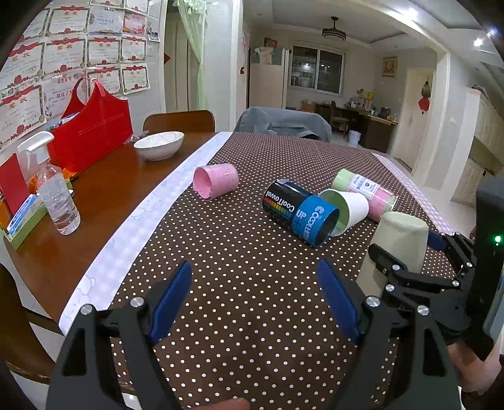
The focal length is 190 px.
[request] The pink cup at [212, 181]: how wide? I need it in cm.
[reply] ~5.9 cm
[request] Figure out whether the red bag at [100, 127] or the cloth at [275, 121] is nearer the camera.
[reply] the red bag
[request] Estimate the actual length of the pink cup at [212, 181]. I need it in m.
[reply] ~0.094 m
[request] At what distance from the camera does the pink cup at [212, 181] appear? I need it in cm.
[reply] ~33.1 cm
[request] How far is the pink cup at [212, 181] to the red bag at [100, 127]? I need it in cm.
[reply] ~64.3 cm
